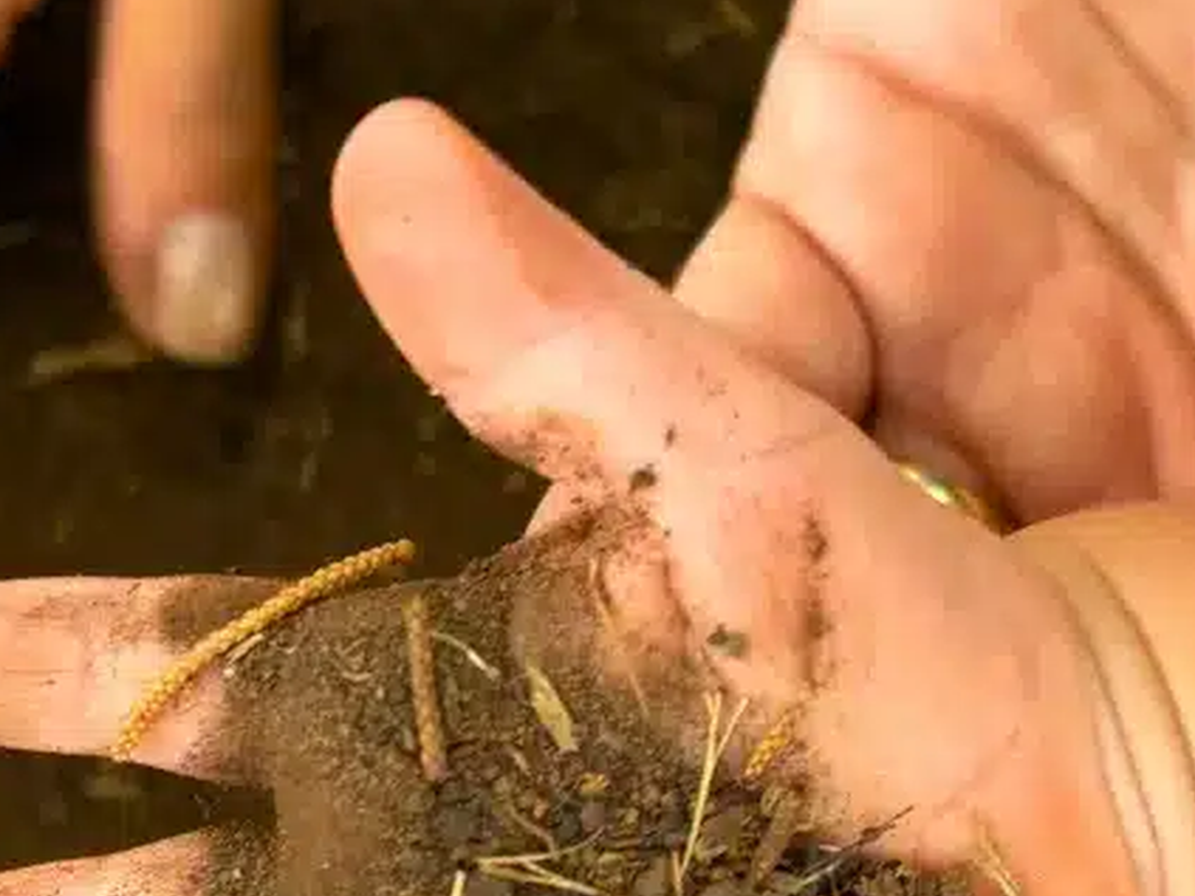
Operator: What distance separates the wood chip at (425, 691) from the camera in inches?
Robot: About 13.1 inches.
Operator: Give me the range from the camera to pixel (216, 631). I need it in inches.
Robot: About 13.9 inches.
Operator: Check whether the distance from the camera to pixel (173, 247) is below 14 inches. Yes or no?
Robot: No.
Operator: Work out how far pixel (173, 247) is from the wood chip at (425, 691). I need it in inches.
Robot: About 6.1 inches.
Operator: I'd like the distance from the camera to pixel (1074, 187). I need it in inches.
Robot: About 15.6 inches.
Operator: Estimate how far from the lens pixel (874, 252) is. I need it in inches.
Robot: About 15.3 inches.
